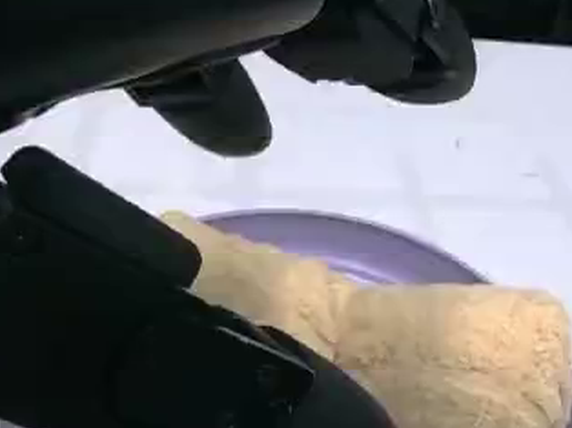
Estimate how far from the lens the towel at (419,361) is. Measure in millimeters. approx. 223 millimeters
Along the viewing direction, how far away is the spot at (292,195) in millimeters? approx. 383 millimeters
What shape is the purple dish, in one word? Round
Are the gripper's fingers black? Yes, the gripper's fingers are black.
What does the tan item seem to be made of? Soft, fuzzy fabric
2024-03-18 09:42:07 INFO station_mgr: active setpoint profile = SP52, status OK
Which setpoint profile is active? The active setpoint profile is SP52.
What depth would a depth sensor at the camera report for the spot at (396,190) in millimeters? approx. 395 millimeters
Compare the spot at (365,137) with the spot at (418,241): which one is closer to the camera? the spot at (418,241)
